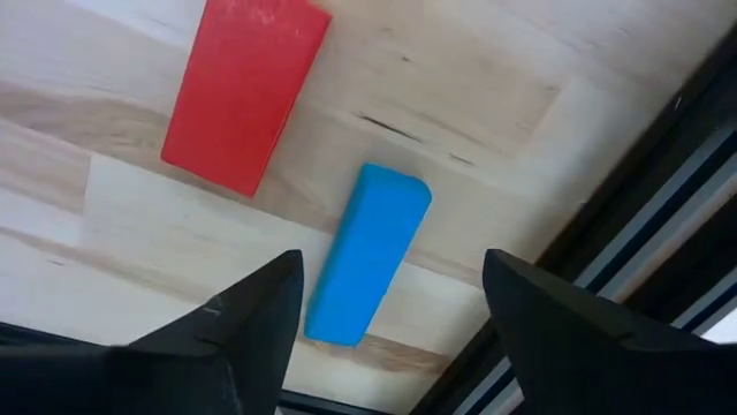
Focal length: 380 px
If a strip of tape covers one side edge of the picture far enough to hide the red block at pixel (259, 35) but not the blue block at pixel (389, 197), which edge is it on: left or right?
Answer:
left
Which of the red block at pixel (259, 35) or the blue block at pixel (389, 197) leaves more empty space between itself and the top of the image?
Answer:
the blue block
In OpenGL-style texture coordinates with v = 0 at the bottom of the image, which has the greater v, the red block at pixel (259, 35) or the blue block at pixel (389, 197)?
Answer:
the red block
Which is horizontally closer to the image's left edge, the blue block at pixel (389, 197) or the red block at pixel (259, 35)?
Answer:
the red block
